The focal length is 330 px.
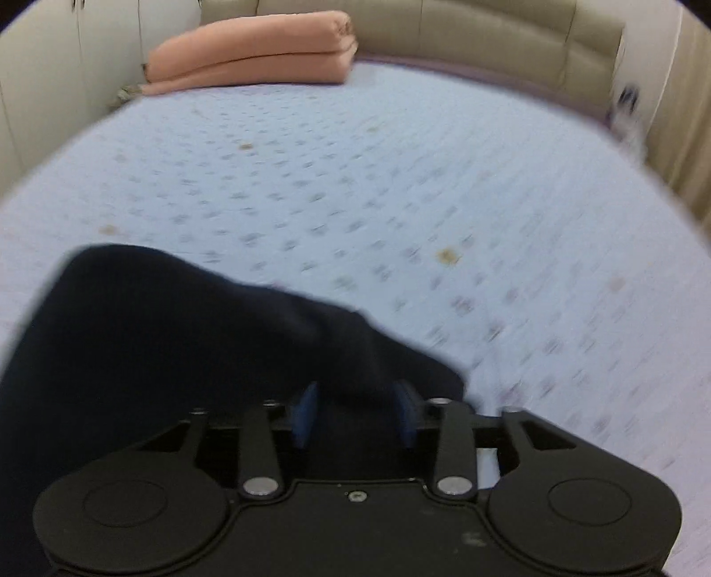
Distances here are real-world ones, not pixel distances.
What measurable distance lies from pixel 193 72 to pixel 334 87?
439 millimetres

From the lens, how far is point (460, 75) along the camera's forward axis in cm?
103.4

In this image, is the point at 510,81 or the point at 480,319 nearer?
the point at 480,319

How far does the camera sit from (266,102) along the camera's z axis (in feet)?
1.879

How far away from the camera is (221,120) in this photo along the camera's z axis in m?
0.494

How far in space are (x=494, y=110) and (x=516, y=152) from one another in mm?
346

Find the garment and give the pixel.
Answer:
[177,320]

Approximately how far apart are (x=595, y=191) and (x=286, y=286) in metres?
0.586

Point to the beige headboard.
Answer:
(489, 31)

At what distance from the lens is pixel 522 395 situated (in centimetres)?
20.4

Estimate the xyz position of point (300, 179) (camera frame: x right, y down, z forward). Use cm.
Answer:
(-6.8, -15.1, 35.8)

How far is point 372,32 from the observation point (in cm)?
96.9

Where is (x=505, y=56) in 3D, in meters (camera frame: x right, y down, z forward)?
(0.607, -1.053, 0.972)

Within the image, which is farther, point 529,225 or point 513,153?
point 513,153

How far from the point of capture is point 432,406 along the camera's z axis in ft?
0.308

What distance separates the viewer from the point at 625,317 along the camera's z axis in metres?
0.269

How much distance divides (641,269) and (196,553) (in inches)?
20.75

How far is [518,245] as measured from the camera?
0.319 meters

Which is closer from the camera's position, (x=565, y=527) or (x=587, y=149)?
(x=565, y=527)

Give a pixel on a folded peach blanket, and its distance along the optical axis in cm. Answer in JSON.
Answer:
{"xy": [253, 51], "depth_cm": 65.3}
